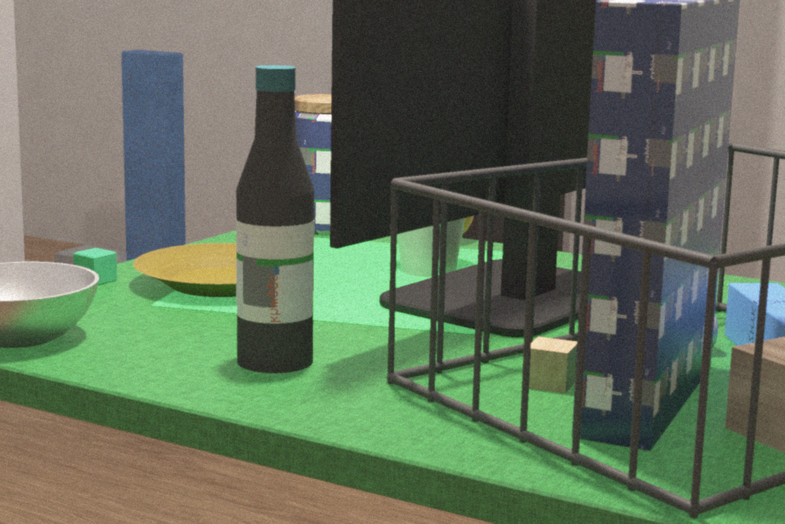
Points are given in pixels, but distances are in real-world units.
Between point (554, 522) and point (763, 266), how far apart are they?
198 mm

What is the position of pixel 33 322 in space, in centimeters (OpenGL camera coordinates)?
(-28.1, -4.8, -104.8)

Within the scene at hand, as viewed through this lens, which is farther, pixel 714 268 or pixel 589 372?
pixel 589 372

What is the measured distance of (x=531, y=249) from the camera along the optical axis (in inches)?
34.05

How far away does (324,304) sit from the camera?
4.020 ft

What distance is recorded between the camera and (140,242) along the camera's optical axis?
10.242ft

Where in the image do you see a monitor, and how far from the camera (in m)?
[458, 118], 1.138 m

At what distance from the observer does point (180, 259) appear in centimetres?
133.3

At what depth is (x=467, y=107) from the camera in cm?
114.6

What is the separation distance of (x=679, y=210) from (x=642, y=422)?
0.465 ft

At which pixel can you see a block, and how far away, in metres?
(98, 263), 1.274 metres

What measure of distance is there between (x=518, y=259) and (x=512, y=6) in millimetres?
225

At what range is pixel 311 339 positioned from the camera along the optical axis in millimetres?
1047

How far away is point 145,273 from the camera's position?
4.065ft

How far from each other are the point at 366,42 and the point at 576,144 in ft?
1.123

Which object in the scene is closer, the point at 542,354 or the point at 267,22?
the point at 542,354

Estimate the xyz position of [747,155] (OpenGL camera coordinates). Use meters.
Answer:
(0.963, 0.287, -3.628)

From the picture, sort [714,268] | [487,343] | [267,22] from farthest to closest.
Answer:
[267,22] → [487,343] → [714,268]

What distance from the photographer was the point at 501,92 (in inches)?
46.60
